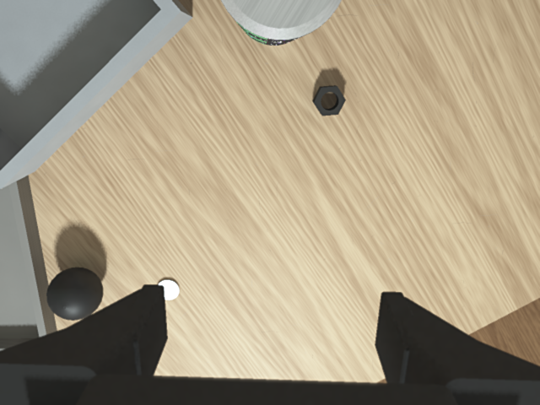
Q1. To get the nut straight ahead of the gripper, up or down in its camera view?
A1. Up

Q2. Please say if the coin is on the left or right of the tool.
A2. Left

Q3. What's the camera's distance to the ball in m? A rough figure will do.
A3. 0.32 metres

